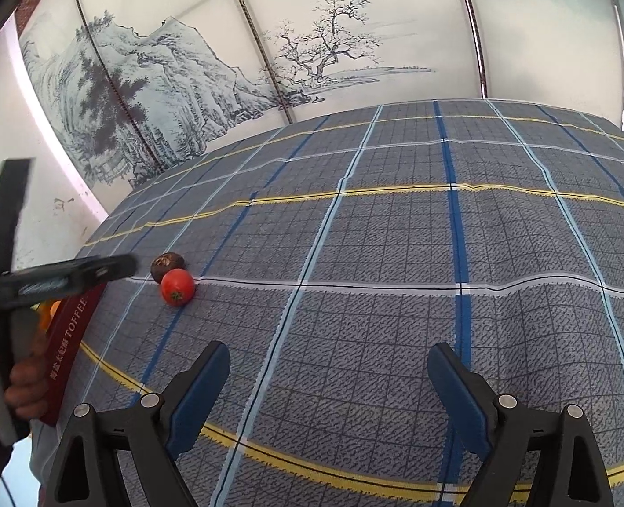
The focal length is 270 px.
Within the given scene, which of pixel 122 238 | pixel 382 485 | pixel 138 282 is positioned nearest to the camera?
pixel 382 485

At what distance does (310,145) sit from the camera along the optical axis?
1.266ft

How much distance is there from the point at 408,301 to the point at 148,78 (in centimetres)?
88.8

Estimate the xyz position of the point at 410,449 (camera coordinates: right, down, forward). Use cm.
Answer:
(4.2, 8.5, 8.9)

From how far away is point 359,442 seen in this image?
9.9cm

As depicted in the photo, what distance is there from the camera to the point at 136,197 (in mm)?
631

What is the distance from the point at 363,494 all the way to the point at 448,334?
0.294 ft

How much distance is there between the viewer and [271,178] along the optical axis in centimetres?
33.6

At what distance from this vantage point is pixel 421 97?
510mm

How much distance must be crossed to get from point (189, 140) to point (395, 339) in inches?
32.81

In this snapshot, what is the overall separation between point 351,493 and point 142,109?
0.976 meters

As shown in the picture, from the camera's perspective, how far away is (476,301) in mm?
129

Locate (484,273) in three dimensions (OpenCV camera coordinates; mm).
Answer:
(103, 11, 139)

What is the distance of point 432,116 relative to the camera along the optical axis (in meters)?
0.349

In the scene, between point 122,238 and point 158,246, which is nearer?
point 158,246

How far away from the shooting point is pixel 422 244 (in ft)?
0.569

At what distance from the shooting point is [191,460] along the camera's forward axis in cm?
11.2

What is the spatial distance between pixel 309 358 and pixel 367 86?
24.05 inches

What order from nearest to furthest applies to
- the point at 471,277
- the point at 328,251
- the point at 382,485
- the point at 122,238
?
the point at 382,485, the point at 471,277, the point at 328,251, the point at 122,238

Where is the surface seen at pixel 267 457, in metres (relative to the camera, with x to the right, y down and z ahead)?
(-0.024, 0.101, 0.106)

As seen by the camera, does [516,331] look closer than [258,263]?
Yes

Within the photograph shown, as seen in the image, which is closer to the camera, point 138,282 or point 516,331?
point 516,331

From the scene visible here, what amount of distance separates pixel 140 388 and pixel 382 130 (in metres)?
0.410
